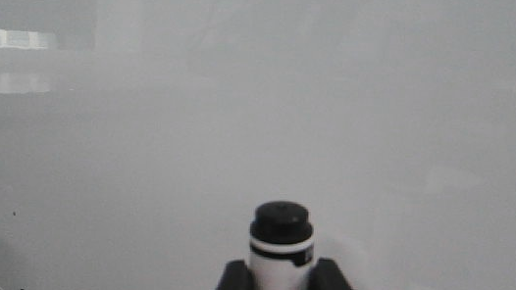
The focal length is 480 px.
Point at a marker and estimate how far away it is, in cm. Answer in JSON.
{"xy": [281, 245], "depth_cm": 10.8}
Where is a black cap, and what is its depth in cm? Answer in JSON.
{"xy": [281, 222], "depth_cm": 10.8}
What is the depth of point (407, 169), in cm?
13.2
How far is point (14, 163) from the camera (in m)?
0.277
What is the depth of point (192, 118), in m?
0.182
